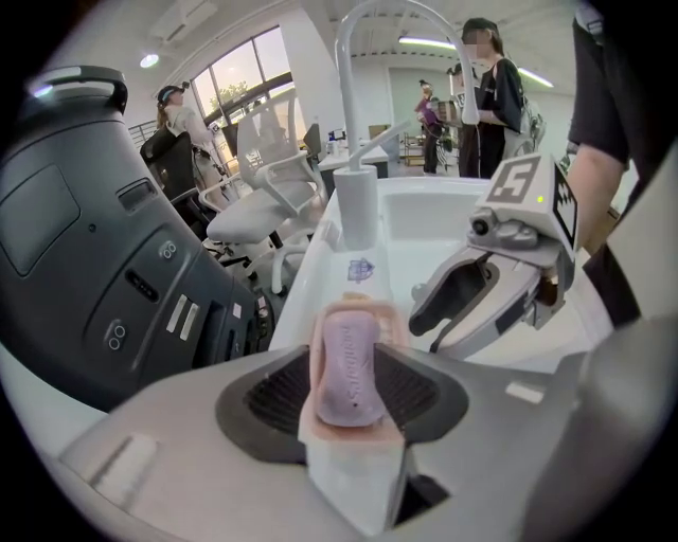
Tell me how far into the scene point (218, 288) sits, measured from the camera. Roughly is fine.
=> 44 cm
Need depth of point (426, 264) from the camera. Roughly is fine.
=> 38 cm
Camera distance of point (467, 248)? Roughly is fine.
=> 15 cm
